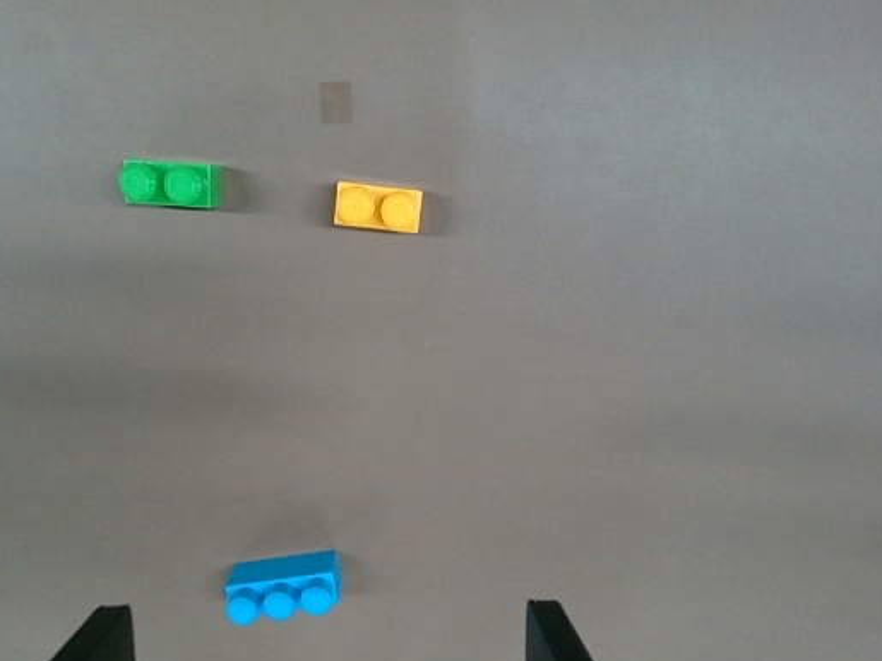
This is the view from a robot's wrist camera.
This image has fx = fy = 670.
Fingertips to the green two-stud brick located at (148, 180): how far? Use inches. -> ~15.4 in
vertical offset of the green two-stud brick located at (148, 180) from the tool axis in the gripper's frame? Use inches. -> up by 6.5 in
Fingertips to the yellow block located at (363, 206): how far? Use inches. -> ~14.1 in
